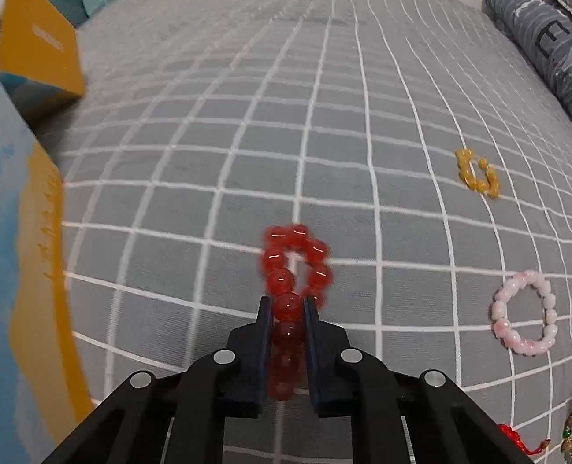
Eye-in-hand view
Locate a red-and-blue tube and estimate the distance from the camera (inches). No red-and-blue tube in this image.
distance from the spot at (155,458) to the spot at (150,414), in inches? 0.5
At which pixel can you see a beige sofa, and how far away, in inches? Can't see any beige sofa.
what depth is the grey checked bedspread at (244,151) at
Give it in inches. 7.4
